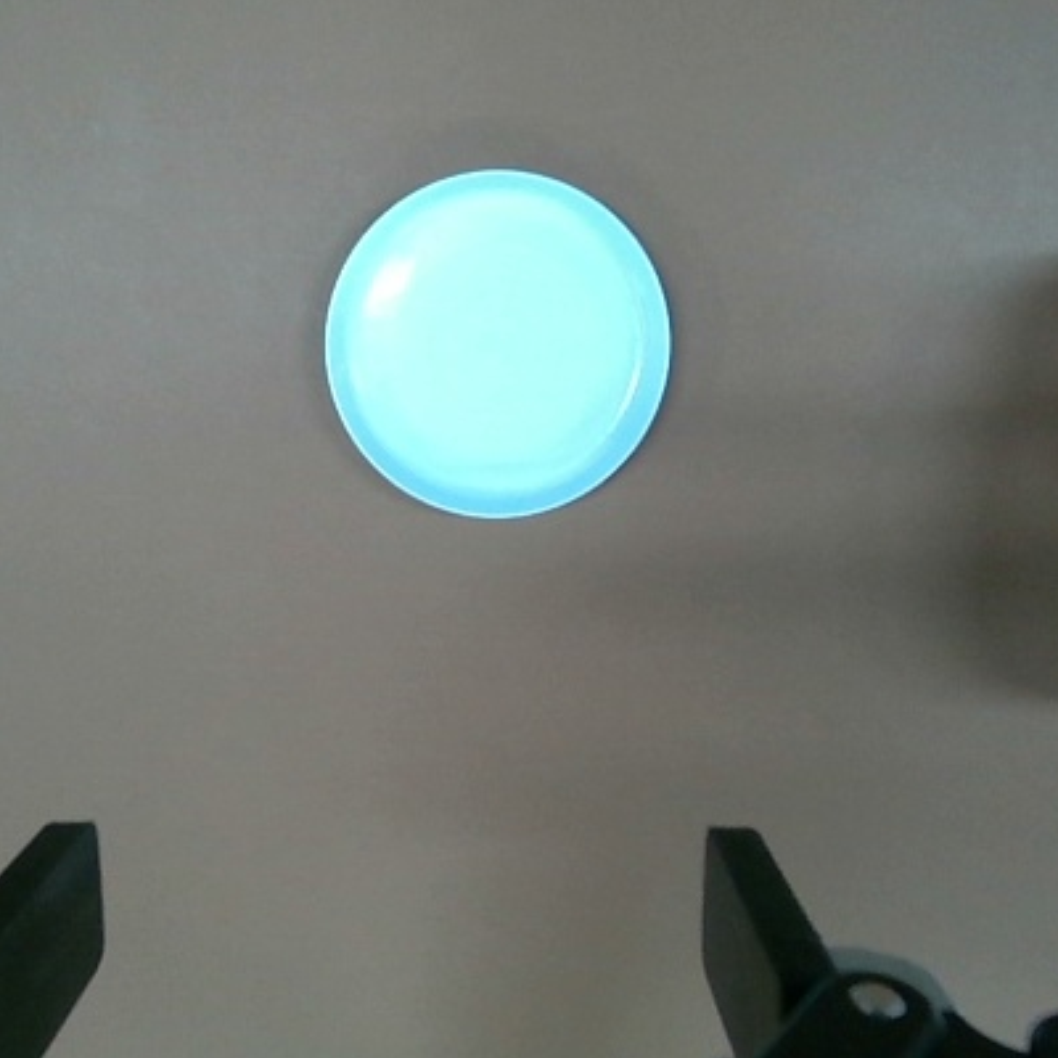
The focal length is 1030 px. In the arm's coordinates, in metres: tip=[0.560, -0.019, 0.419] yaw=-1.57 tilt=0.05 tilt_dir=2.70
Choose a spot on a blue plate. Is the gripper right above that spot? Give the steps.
Blue plate: at (495, 313)
Spot straight below the gripper: (462, 515)
Offset right in the picture ~ 0.021 m
Offset up in the picture ~ 0.109 m
Picture right, in the arm's axes = (cos(yaw), sin(yaw)) = (cos(-1.57), sin(-1.57)) = (0.001, -1.000)
Picture up, in the arm's axes = (-sin(yaw), cos(yaw)) = (1.000, 0.001)
Move = offset right * picture right + offset up * picture up = 0.021 * (0.001, -1.000) + 0.109 * (1.000, 0.001) = (0.109, -0.021) m
New position = tip + move = (0.560, -0.019) + (0.109, -0.021) = (0.669, -0.040) m
Length of the move = sqrt(0.109**2 + (-0.021)**2) = 0.111 m
Lined up (within 0.02 m)? 0.111 >= 0.02, so no
